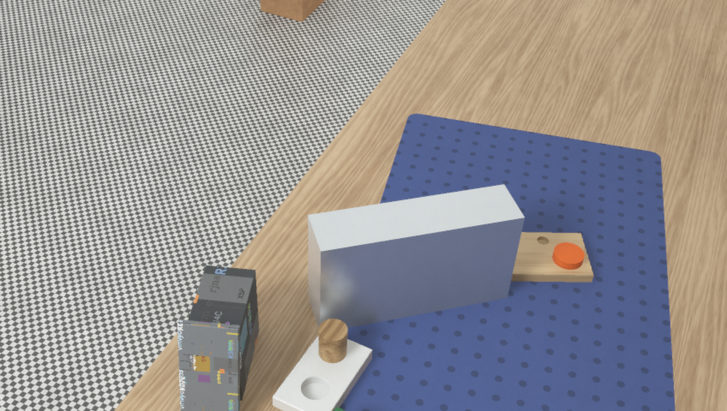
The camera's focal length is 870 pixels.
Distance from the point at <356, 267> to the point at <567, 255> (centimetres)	21.9
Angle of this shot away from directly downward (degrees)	49
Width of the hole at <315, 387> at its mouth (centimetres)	2.3
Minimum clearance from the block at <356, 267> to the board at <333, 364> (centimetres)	0.5
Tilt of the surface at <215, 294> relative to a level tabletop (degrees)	0
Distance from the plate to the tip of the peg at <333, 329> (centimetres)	2.8
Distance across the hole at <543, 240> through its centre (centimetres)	1.1
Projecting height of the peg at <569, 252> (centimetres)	0.8
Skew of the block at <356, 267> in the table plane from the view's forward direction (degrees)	72
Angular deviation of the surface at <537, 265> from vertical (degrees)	90
